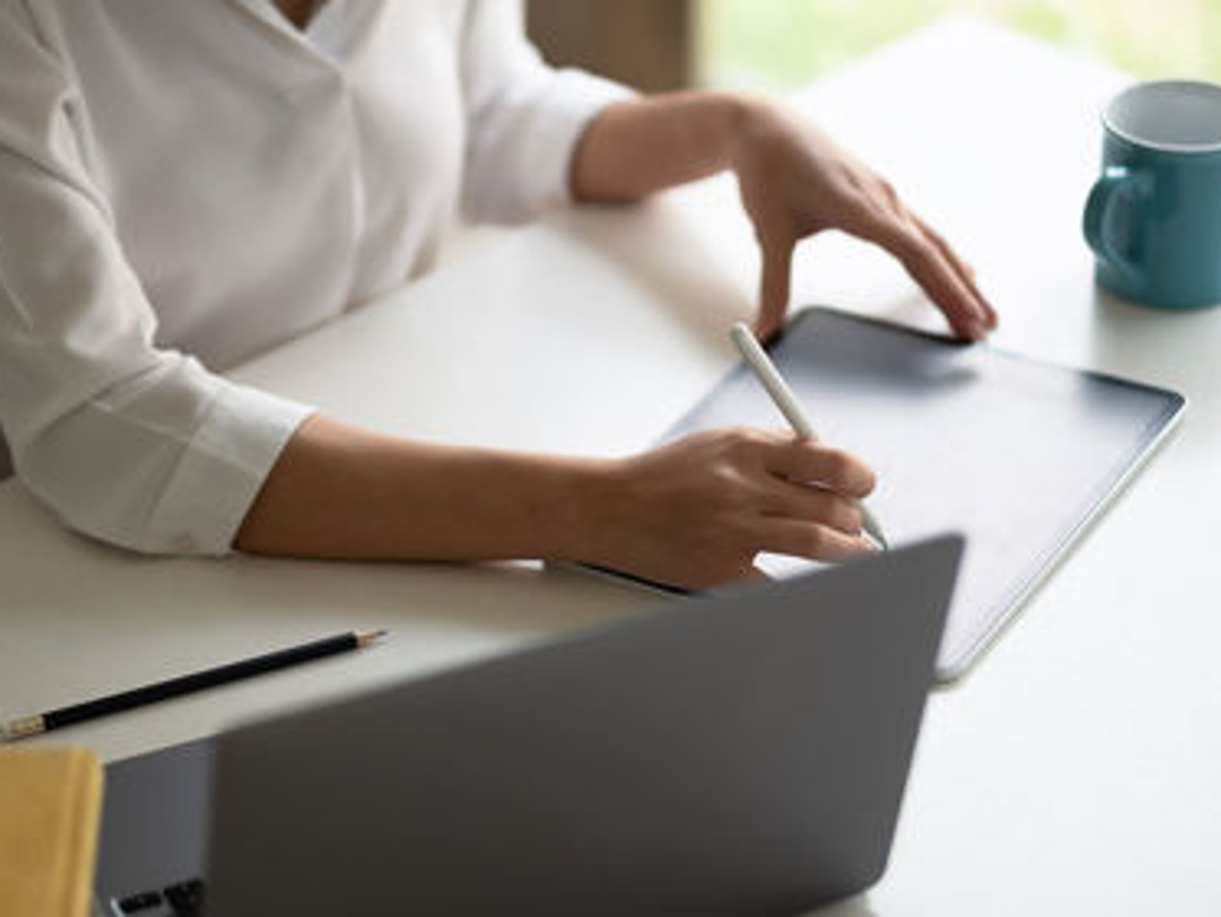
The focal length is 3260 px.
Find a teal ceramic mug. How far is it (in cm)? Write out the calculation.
Pixel: (1173, 194)
Edges: (1160, 306), (1189, 80)
Span in the image = sqrt((1189 - 1160)^2 + (306 - 80)^2) = 228 px
Actual span ≈ 12.0 cm
Distance = focal length * actual span / span in the image = 3260 * 12.0 / 228 = 171.6 cm
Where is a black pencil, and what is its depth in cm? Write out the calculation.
Pixel: (184, 686)
Edges: (1, 735), (384, 633)
Span in the image = sqrt((384 - 1)^2 + (735 - 633)^2) = 396 px
Actual span ≈ 17.8 cm
Distance = focal length * actual span / span in the image = 3260 * 17.8 / 396 = 146.5 cm
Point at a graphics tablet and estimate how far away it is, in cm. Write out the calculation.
Pixel: (960, 447)
Edges: (738, 368), (1111, 499)
Span in the image = sqrt((1111 - 738)^2 + (499 - 368)^2) = 395 px
Actual span ≈ 19.8 cm
Distance = focal length * actual span / span in the image = 3260 * 19.8 / 395 = 163.4 cm
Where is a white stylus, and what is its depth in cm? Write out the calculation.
Pixel: (787, 404)
Edges: (734, 322), (885, 548)
Span in the image = sqrt((885 - 734)^2 + (548 - 322)^2) = 272 px
Actual span ≈ 13.1 cm
Distance = focal length * actual span / span in the image = 3260 * 13.1 / 272 = 157.0 cm
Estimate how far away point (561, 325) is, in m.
1.737
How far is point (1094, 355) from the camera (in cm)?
170.6
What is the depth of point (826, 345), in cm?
171.0
